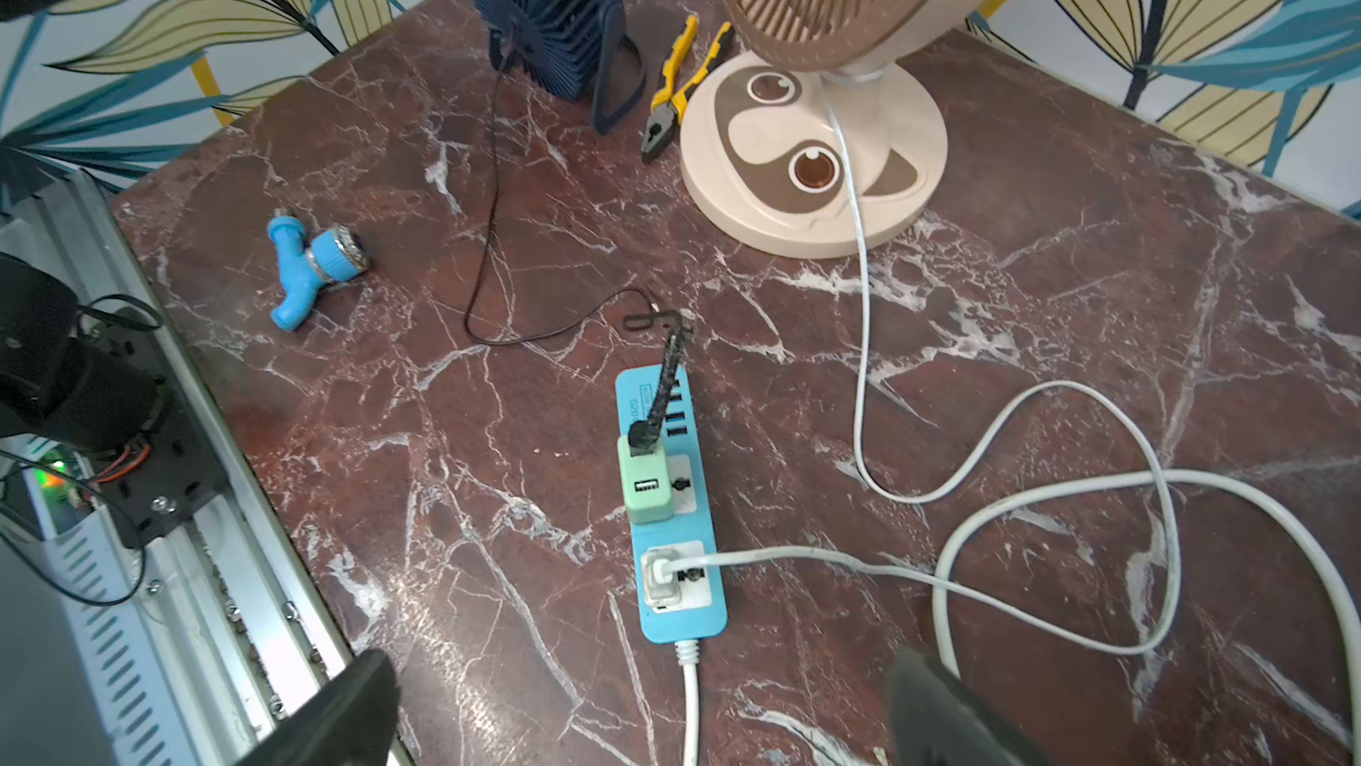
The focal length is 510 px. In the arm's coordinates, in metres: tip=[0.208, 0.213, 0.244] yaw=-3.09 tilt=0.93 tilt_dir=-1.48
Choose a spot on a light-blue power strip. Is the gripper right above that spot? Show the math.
Light-blue power strip: at (670, 626)
Spot straight below the gripper: (664, 662)
Offset right in the picture ≈ 0.005 m
Offset up in the picture ≈ 0.017 m
Picture right, in the arm's axes = (cos(yaw), sin(yaw)) = (cos(-3.09), sin(-3.09)) = (-0.999, -0.052)
Picture up, in the arm's axes = (-sin(yaw), cos(yaw)) = (0.052, -0.999)
Move = offset right · picture right + offset up · picture up = 0.005 · (-0.999, -0.052) + 0.017 · (0.052, -0.999) = (-0.004, -0.017) m
Target = tip + move = (0.208, 0.213) + (-0.004, -0.017) = (0.204, 0.196) m
Distance to move = √((-0.004)² + (-0.017)²) = 0.017 m
Lined up (within 0.02 m)? 0.017 < 0.02, so yes
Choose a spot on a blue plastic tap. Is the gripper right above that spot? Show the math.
Blue plastic tap: at (316, 266)
Spot straight below the gripper: (664, 662)
Offset right in the picture ≈ -0.274 m
Offset up in the picture ≈ 0.263 m
Picture right, in the arm's axes = (cos(yaw), sin(yaw)) = (cos(-3.09), sin(-3.09)) = (-0.999, -0.052)
Picture up, in the arm's axes = (-sin(yaw), cos(yaw)) = (0.052, -0.999)
Move = offset right · picture right + offset up · picture up = -0.274 · (-0.999, -0.052) + 0.263 · (0.052, -0.999) = (0.287, -0.248) m
Target = tip + move = (0.208, 0.213) + (0.287, -0.248) = (0.495, -0.035) m
Distance to move = √(0.287² + (-0.248)²) = 0.379 m
Lined up (within 0.02 m)? 0.379 ≥ 0.02, so no
